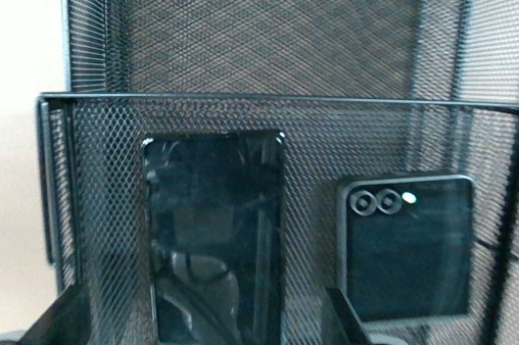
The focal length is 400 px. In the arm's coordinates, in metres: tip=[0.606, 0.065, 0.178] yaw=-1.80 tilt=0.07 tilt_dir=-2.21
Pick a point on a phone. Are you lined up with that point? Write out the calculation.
Phone: pixel (214, 185)
Where the gripper would land: (208, 259)
Error right in the image ≈ 0.003 m
Error up in the image ≈ 0.039 m
Image right, in the arm's axes = (cos(yaw), sin(yaw)) = (cos(-1.80), sin(-1.80)) = (-0.227, -0.974)
Image up, in the arm's axes = (-sin(yaw), cos(yaw)) = (0.974, -0.227)
Move = error right × image right + error up × image up = 0.003 × (-0.227, -0.974) + 0.039 × (0.974, -0.227) = (0.037, -0.012) m
New position = tip + move = (0.606, 0.065) + (0.037, -0.012) = (0.643, 0.053) m
Length of the move = √(0.037² + (-0.012)²) = 0.039 m
Lined up (within 0.02 m)? 0.039 ≥ 0.02, so no
